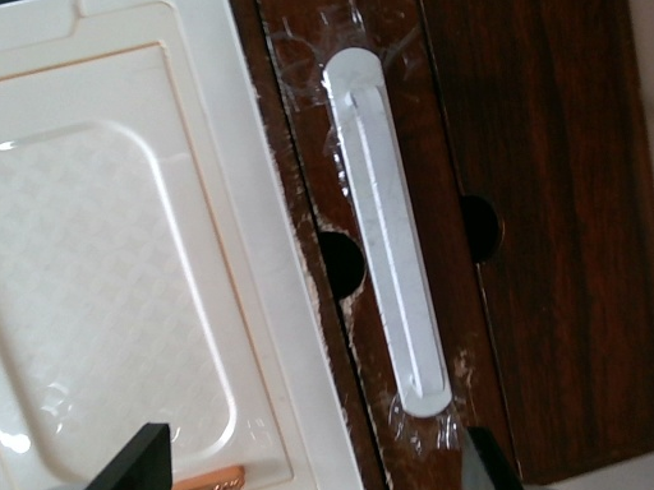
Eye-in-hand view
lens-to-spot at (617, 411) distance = 30.9 cm
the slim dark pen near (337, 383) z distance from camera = no slim dark pen in this image
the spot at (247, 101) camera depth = 26.9 cm
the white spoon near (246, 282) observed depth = not in view
